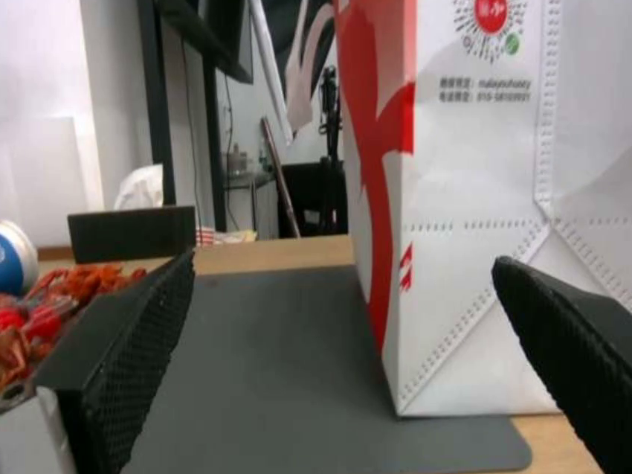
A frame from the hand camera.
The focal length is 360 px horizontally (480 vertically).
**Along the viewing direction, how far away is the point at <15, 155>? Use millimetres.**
Close to 780 mm.

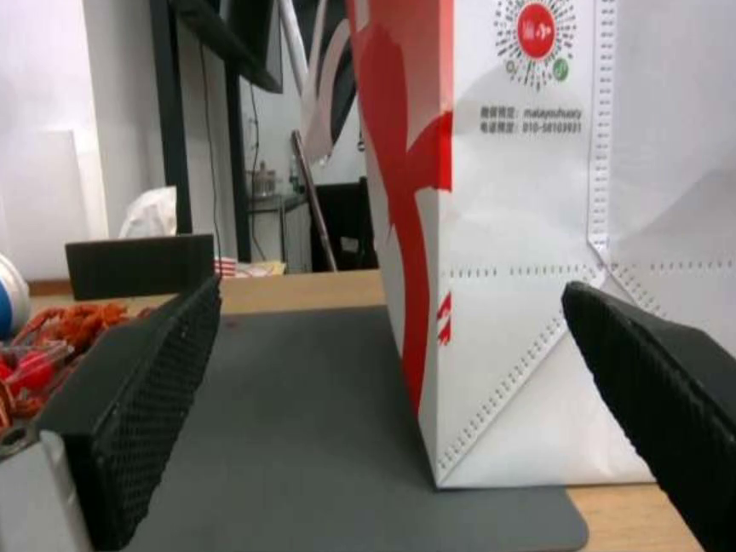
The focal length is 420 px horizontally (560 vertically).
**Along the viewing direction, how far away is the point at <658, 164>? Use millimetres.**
Close to 227 mm.

